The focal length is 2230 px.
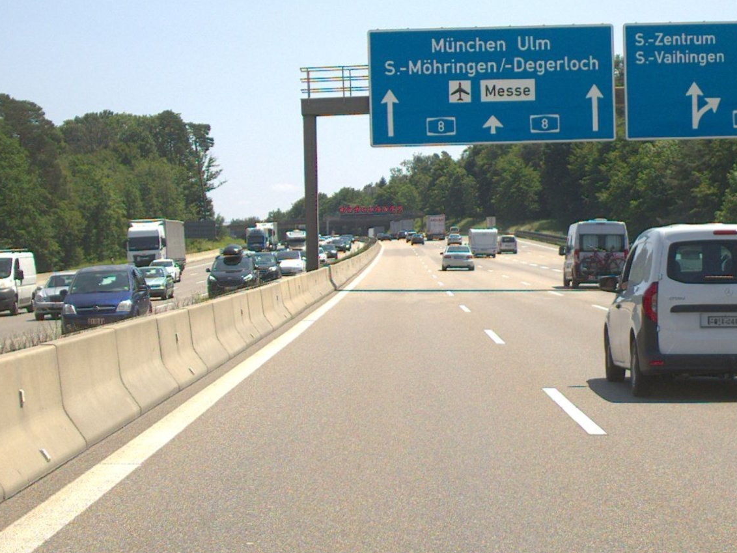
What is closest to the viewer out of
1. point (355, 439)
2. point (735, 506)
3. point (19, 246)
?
point (735, 506)

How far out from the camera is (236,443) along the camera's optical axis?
57.1ft

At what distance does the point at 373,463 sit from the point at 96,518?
11.7 feet

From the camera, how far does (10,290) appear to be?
251ft

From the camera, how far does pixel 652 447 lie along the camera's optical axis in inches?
670

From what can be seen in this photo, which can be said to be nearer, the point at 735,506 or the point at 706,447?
the point at 735,506

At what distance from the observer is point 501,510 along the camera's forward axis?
13.0 m

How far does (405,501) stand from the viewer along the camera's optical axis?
13522mm

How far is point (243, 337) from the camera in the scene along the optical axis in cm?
3149

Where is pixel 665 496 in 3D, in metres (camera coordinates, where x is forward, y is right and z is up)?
(13.76, 1.84, -1.35)

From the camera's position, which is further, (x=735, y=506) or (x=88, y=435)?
(x=88, y=435)

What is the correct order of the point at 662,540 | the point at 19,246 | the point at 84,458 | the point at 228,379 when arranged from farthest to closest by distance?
the point at 19,246
the point at 228,379
the point at 84,458
the point at 662,540

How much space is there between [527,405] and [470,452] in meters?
4.78

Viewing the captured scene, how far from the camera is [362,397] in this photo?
898 inches

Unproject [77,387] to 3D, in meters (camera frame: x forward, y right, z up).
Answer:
(16.97, -2.21, -0.84)

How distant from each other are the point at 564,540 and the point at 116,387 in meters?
7.92

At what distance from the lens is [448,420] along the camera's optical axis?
19.7 meters

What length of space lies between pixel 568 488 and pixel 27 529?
3742mm

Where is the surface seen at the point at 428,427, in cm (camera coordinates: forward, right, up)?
(1889, 50, -127)

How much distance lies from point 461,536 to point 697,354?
975 centimetres

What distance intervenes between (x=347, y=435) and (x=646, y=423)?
113 inches

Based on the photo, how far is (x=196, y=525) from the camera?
40.2 feet

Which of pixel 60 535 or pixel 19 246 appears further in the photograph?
pixel 19 246
